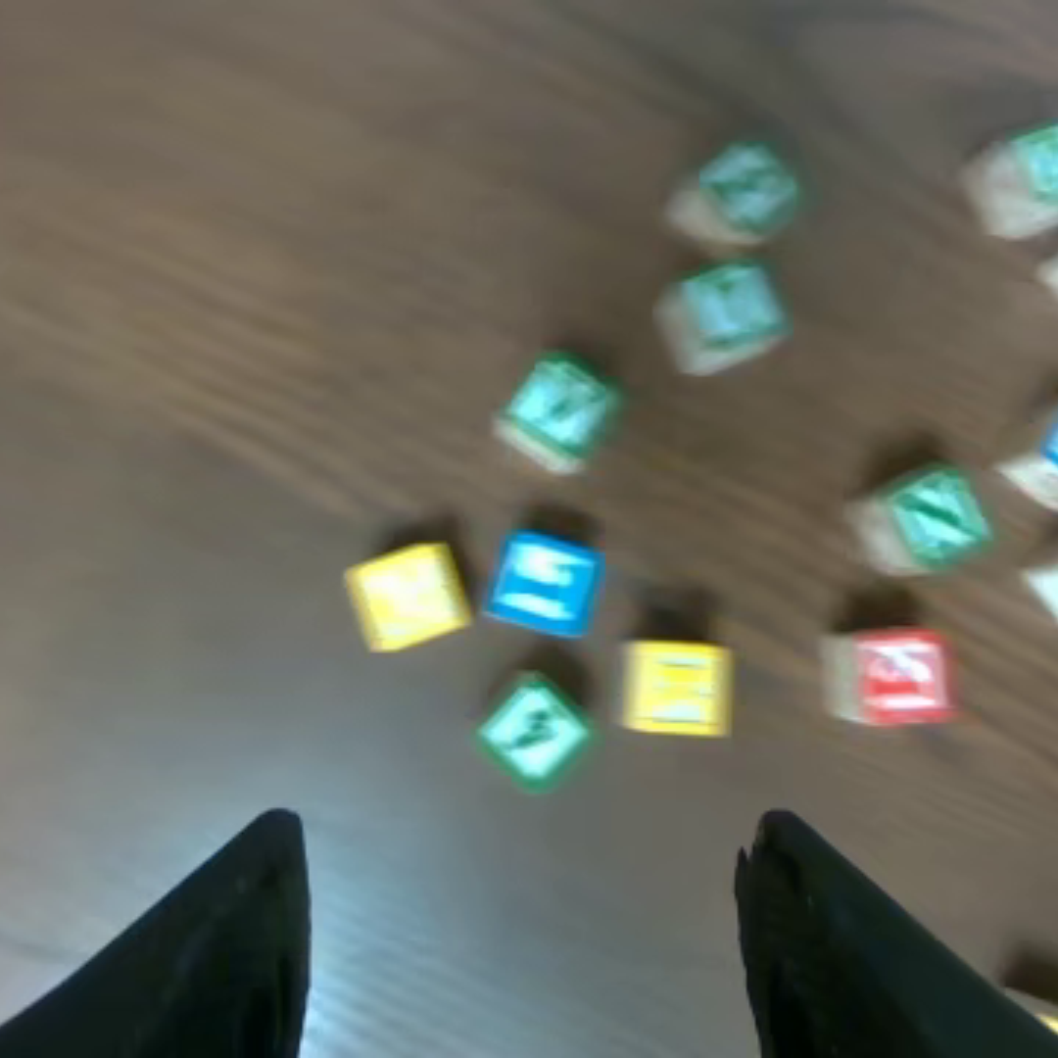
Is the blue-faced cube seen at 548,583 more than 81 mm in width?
No
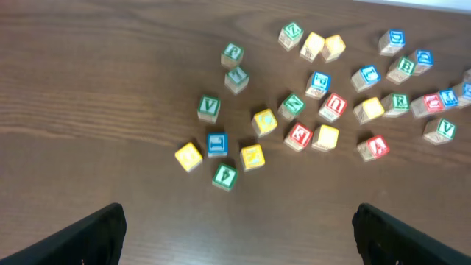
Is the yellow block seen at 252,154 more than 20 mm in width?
Yes
